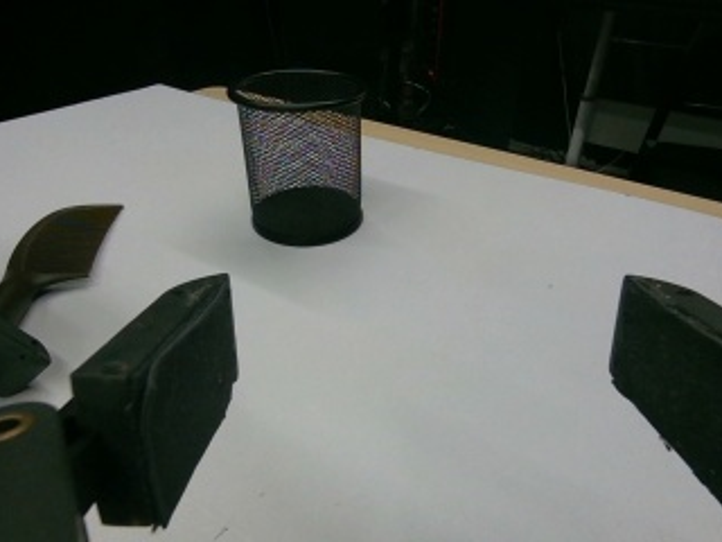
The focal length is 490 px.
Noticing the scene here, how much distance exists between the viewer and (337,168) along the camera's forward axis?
31.7 cm

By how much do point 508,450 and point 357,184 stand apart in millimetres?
204

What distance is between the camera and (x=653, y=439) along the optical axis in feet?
0.690

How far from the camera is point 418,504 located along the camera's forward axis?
189mm

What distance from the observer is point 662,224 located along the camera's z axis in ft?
1.192

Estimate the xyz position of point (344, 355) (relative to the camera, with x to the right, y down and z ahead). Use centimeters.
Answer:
(-0.8, 4.4, 25.6)

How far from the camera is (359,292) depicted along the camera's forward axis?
0.301 metres

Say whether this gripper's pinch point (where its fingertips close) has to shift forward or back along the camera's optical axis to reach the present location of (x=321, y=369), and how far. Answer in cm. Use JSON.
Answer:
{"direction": "forward", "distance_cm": 13.7}

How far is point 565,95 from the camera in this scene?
1.697m

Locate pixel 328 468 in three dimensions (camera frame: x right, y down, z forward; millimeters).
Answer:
(-13, 82, 203)

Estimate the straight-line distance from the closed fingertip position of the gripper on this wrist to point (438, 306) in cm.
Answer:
18.1

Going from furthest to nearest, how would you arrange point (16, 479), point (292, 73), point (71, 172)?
point (71, 172)
point (292, 73)
point (16, 479)

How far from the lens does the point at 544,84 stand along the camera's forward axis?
5.798 ft

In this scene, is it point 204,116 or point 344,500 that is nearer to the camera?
point 344,500

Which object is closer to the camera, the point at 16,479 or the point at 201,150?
the point at 16,479

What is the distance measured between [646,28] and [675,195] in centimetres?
125.0

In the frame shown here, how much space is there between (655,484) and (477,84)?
1879 mm

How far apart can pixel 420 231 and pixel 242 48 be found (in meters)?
1.334

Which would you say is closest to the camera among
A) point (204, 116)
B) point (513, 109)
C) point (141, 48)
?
point (204, 116)

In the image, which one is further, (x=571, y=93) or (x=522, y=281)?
(x=571, y=93)

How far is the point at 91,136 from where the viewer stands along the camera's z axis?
51.0 centimetres

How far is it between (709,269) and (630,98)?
4.755ft

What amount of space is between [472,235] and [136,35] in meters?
1.375

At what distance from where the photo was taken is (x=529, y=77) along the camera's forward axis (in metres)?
1.785

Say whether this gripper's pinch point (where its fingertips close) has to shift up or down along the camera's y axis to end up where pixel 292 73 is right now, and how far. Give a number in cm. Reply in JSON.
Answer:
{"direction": "up", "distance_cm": 14.5}

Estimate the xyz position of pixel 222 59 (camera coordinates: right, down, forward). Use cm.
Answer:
(-41.4, -63.2, 148.2)

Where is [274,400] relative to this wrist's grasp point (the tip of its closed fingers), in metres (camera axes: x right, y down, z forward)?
(-0.054, 0.055, 0.120)
